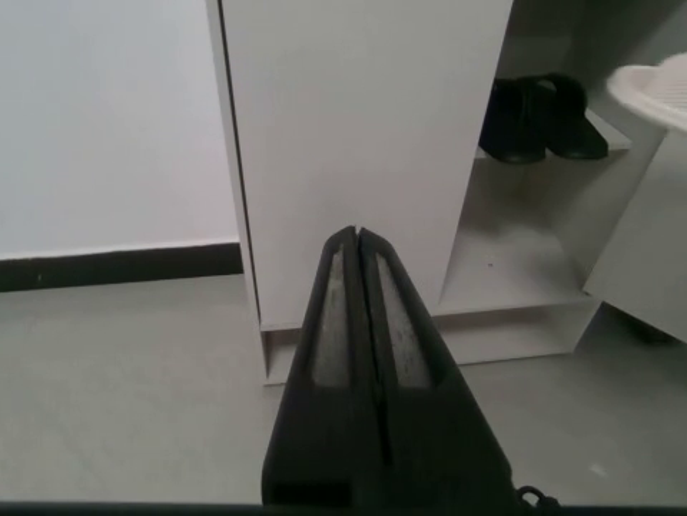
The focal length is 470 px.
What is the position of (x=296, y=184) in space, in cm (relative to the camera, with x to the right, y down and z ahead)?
(-4.9, -7.7, 49.2)

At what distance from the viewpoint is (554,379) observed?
0.79 meters

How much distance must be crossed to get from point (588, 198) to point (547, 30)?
261 millimetres

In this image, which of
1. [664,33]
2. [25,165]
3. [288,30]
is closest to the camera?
[288,30]

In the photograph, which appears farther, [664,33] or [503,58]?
[503,58]

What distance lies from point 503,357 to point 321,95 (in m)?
0.55

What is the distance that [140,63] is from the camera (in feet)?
2.14

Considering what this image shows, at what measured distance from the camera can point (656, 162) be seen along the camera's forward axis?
575mm

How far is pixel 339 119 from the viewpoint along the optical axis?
1.495 ft

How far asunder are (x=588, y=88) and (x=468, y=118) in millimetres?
337

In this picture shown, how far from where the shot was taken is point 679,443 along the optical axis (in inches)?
28.36

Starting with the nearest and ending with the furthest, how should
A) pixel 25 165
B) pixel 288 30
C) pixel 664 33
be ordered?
pixel 288 30 → pixel 664 33 → pixel 25 165

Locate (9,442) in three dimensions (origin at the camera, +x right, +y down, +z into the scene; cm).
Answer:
(-49.5, 27.2, 66.1)

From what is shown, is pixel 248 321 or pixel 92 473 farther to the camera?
pixel 248 321

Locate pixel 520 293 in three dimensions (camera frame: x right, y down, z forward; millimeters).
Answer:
(265, 53, 720)

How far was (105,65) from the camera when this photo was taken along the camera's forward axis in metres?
0.65

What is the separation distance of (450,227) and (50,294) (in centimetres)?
74.4

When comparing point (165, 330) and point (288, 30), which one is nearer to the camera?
point (288, 30)

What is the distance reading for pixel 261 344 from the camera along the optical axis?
2.142ft

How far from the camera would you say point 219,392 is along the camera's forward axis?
0.74 meters

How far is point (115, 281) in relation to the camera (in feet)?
2.88

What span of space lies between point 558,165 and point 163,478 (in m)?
0.77

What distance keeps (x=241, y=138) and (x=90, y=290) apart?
0.59 meters
